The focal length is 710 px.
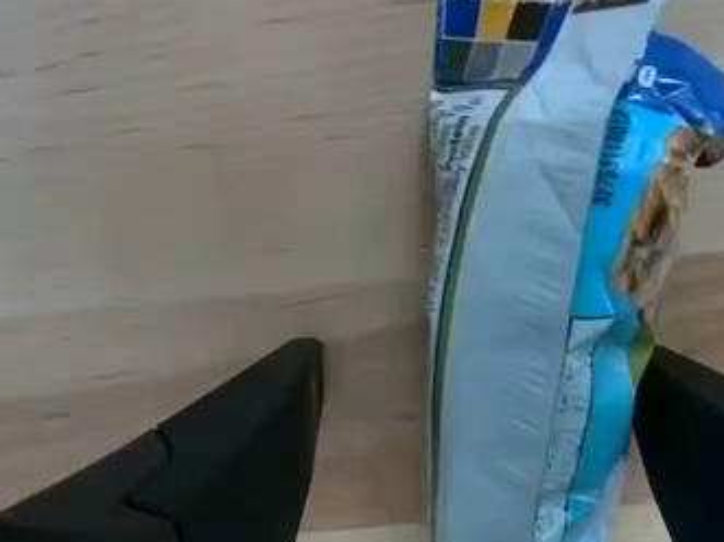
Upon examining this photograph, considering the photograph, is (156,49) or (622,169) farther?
(156,49)

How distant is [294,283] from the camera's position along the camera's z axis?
0.096 meters

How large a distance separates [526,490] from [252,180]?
50 mm

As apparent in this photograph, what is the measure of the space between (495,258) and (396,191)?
0.023 meters

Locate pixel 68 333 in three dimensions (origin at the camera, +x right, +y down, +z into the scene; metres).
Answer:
(-0.040, 0.008, 0.100)

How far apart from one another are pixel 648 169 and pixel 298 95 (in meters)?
0.042

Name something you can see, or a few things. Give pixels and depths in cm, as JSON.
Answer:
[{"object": "slim blue-and-silver wrapped granola bar", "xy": [552, 320], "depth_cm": 7.2}]

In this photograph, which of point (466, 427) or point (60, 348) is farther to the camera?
point (60, 348)

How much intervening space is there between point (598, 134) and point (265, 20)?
0.042 metres

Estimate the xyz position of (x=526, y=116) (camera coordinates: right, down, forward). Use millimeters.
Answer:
(16, -15, 66)

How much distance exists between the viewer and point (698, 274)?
93 millimetres

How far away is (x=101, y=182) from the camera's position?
0.301 feet

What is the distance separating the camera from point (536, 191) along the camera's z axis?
0.067 meters

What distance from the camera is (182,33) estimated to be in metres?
0.084

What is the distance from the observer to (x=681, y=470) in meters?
0.086

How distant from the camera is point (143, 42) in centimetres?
8.5

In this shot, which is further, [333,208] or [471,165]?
[333,208]

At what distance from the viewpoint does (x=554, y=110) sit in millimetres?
66
